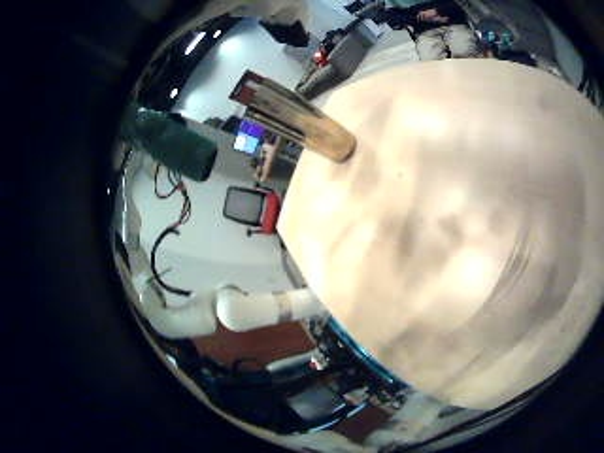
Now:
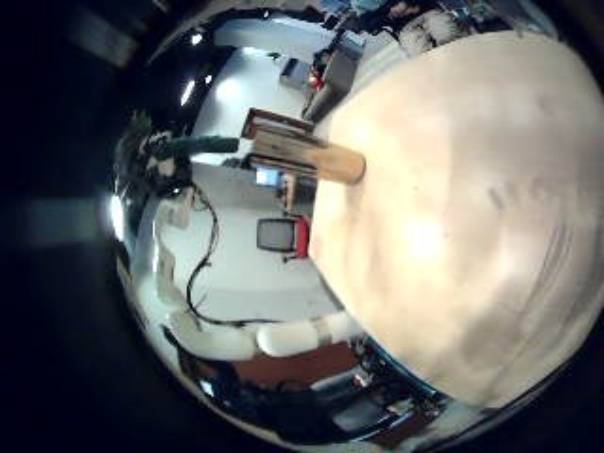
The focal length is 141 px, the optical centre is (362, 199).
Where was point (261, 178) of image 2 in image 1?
[240, 143]
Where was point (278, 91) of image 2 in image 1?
[279, 59]
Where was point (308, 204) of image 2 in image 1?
[282, 179]
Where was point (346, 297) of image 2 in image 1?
[311, 274]
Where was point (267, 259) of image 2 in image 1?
[231, 229]
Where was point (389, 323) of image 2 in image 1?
[353, 304]
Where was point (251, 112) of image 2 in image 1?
[247, 74]
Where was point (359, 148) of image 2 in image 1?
[352, 128]
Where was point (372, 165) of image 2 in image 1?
[362, 147]
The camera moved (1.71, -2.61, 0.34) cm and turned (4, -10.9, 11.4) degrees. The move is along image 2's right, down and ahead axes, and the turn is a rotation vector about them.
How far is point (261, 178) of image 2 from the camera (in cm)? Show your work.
Same point in image 1: (240, 143)
Lens distortion: too large to triangulate
Estimated depth ~ 167.1 cm
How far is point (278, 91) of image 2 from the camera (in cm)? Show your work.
Same point in image 1: (279, 59)
Lens distortion: too large to triangulate
Estimated depth ~ 278.5 cm
